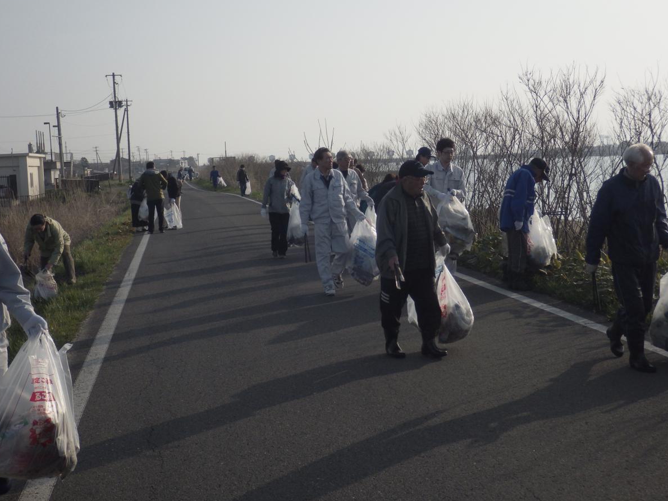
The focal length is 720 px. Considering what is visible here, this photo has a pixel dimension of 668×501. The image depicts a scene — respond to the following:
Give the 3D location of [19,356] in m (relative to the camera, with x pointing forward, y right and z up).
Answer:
(3.78, -1.66, -0.56)

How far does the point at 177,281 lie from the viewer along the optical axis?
11.2 m

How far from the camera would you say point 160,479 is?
4.10m

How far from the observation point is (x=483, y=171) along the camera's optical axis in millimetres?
15109

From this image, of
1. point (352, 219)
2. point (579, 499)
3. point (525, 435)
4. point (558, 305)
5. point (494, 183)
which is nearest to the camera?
point (579, 499)

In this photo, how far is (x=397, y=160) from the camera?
22.5 metres

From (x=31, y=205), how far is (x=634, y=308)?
25.1 m

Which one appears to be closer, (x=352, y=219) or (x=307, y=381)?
(x=307, y=381)

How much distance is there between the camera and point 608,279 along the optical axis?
28.5 ft

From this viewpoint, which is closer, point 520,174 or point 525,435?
point 525,435

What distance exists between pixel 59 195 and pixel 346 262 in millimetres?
26473

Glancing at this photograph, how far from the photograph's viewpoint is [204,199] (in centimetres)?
3877

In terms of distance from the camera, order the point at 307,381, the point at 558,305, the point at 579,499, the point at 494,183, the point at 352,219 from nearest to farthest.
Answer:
the point at 579,499 → the point at 307,381 → the point at 558,305 → the point at 352,219 → the point at 494,183

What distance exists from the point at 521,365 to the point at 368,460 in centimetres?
225

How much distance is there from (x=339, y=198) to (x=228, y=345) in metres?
3.14

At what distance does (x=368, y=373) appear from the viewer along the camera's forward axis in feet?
19.6

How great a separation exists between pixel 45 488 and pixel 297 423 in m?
1.62

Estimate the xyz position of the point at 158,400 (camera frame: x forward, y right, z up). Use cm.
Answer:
(550, -135, -115)

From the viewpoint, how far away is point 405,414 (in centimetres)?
497

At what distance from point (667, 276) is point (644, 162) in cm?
108

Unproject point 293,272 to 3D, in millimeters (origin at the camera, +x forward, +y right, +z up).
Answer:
(11592, -649, -358)

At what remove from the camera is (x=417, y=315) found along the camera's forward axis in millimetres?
6520

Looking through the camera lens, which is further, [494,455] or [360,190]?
[360,190]
